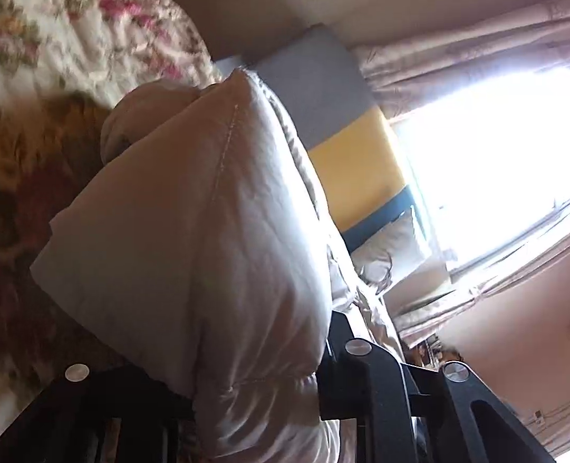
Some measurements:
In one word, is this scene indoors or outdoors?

Indoors

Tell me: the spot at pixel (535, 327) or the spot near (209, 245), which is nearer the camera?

spot near (209, 245)

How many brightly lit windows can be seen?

One window

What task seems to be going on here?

Handling a pale cloth item

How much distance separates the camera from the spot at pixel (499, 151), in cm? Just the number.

161

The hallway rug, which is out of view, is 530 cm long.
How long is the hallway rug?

The hallway rug is 530 cm long.

